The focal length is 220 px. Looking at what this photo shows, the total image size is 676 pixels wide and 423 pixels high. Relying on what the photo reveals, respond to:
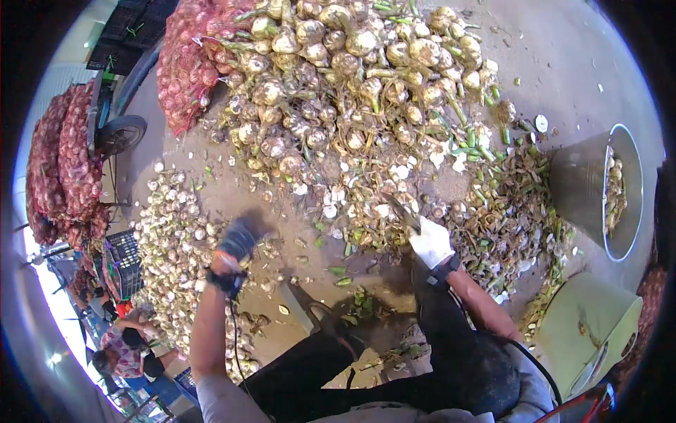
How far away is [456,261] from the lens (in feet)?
1.340

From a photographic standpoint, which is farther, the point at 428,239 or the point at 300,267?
the point at 300,267

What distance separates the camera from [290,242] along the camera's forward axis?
26.48 inches

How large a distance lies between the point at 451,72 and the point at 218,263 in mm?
662

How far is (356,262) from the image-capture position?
628mm

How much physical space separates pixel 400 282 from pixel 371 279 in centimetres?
8.8

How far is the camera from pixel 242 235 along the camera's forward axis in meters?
0.396

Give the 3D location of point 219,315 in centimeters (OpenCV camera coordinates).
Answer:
(-23.2, 18.5, 33.3)

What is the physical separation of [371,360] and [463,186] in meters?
0.676

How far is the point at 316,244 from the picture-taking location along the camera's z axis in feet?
2.114

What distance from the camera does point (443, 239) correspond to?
42.9 centimetres

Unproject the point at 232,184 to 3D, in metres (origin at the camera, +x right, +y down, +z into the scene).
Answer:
(-0.396, -0.117, 0.704)

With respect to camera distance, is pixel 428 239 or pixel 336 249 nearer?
pixel 428 239

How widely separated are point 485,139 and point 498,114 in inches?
3.55

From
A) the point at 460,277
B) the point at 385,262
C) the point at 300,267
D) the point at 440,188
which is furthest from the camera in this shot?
the point at 300,267

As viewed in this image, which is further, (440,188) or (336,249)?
(336,249)

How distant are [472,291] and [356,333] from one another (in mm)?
449

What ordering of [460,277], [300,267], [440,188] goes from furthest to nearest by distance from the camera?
[300,267] > [440,188] > [460,277]

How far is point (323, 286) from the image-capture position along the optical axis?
674 millimetres

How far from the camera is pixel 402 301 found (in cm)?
62.0

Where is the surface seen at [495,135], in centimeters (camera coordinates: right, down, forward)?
(43.0, -22.9, 46.4)

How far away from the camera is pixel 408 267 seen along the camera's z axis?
59.2cm

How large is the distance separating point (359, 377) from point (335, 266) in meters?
0.526
